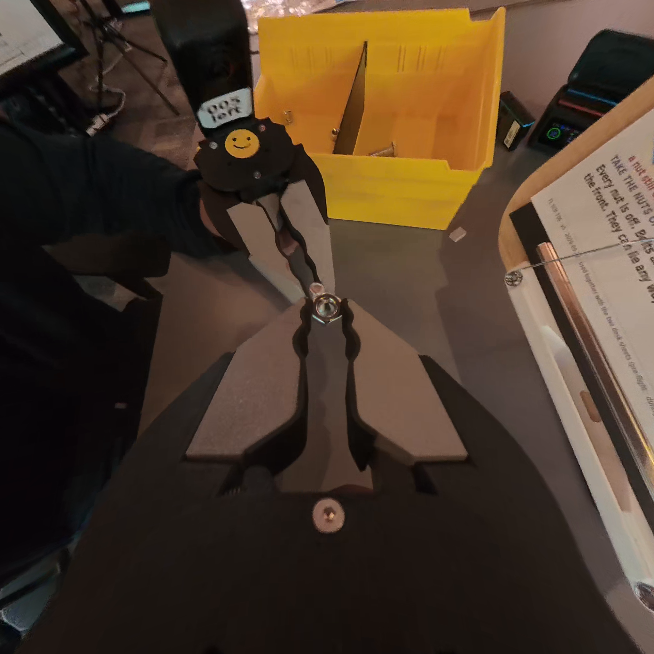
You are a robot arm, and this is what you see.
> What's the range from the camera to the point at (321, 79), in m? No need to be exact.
0.37 meters.
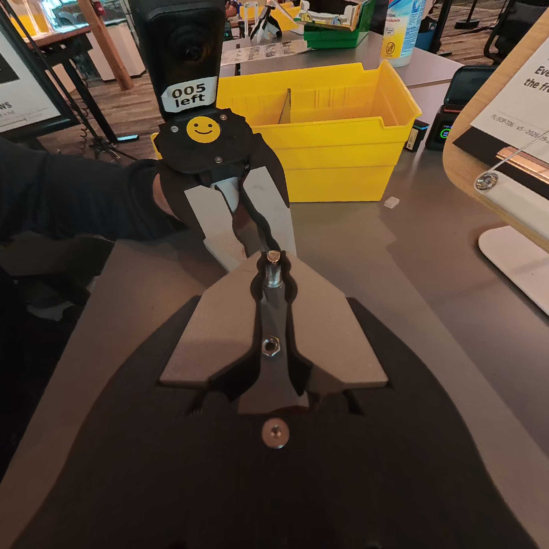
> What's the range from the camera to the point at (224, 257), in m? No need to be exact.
0.16 meters.
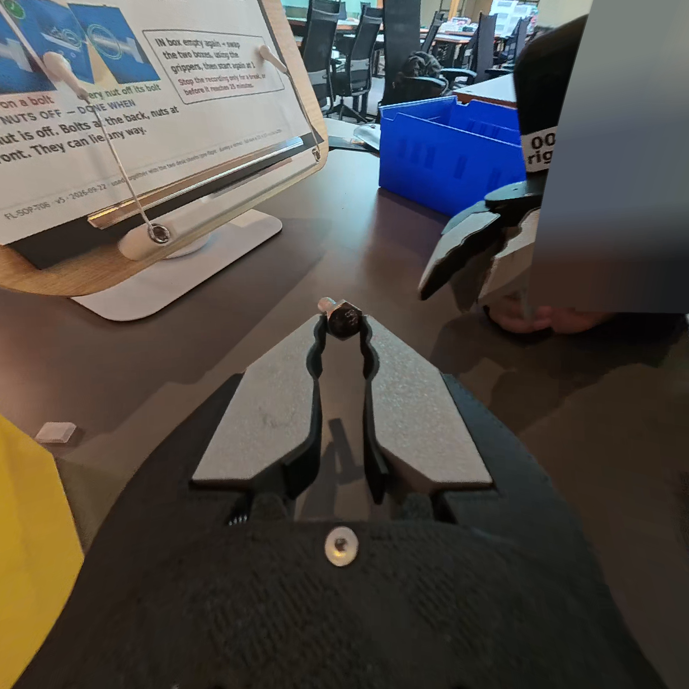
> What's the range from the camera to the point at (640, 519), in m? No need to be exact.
0.17 meters.
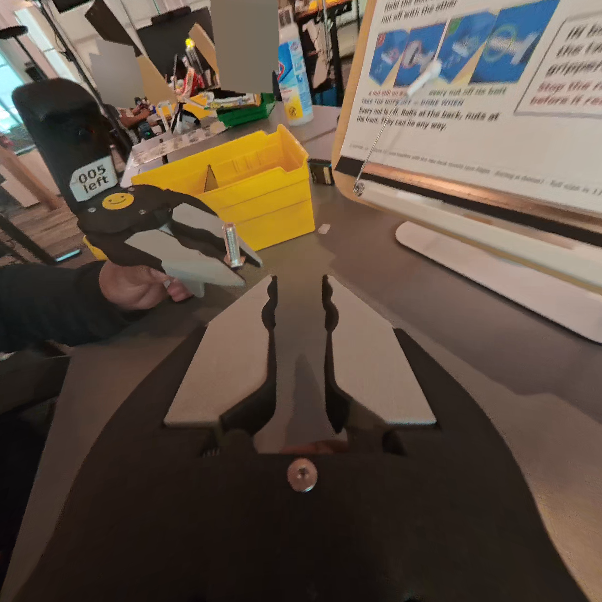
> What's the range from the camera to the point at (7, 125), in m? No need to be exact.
4.21 meters.
